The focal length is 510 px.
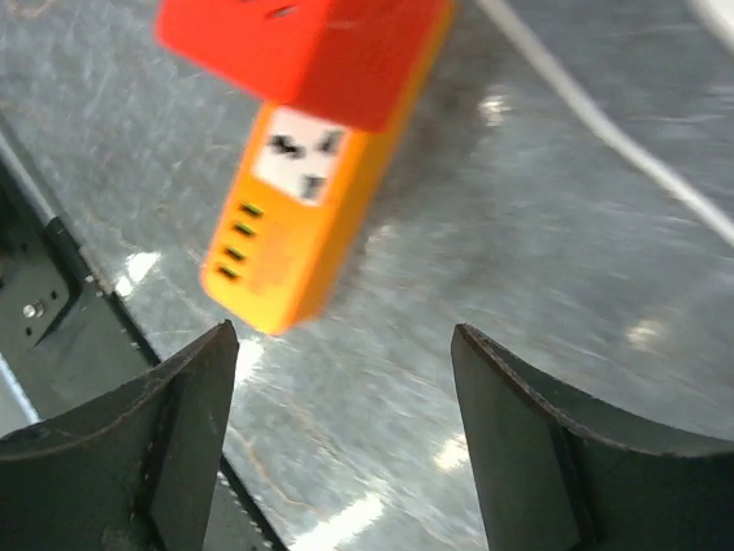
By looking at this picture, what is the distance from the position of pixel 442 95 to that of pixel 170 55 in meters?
0.151

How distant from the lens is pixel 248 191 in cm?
21.6

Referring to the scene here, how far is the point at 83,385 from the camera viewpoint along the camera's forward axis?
322mm

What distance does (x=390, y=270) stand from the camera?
0.750 ft

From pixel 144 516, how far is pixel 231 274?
151 millimetres

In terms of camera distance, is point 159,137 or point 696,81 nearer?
point 696,81

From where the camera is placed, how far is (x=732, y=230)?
0.175 metres

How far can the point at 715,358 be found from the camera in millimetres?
183

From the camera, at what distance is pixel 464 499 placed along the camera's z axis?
0.753ft

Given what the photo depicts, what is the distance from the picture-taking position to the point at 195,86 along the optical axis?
0.847ft

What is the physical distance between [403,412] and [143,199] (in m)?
0.185

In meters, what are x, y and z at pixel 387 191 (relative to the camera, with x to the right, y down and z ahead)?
(0.009, -0.037, 0.223)

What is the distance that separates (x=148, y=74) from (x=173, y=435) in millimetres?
237

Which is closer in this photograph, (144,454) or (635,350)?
(144,454)

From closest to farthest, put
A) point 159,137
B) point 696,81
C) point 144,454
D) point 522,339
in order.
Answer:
point 144,454 → point 696,81 → point 522,339 → point 159,137

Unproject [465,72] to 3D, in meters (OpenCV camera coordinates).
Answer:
(0.040, -0.082, 0.203)

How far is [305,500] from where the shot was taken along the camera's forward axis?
266 millimetres

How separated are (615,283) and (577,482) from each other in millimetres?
139

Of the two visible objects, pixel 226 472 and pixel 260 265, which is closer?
pixel 260 265

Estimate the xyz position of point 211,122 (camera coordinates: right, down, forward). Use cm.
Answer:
(-8.0, -7.9, 25.7)

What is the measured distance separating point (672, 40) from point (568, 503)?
6.64 inches

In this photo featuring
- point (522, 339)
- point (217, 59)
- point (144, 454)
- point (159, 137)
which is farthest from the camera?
point (159, 137)

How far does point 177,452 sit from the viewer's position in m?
0.101
